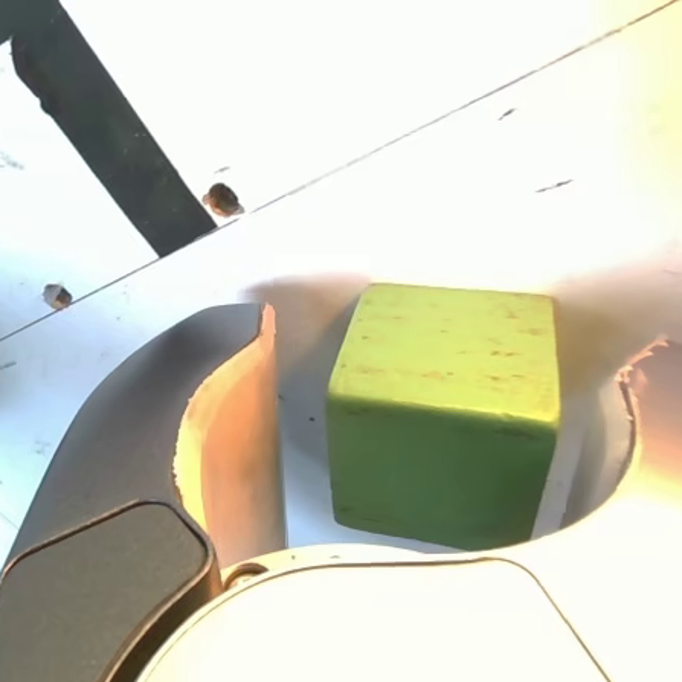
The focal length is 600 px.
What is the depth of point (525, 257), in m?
0.122
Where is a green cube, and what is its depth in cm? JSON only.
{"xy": [444, 395], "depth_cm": 10.5}
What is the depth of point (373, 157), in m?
0.119
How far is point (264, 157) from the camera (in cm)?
12.6
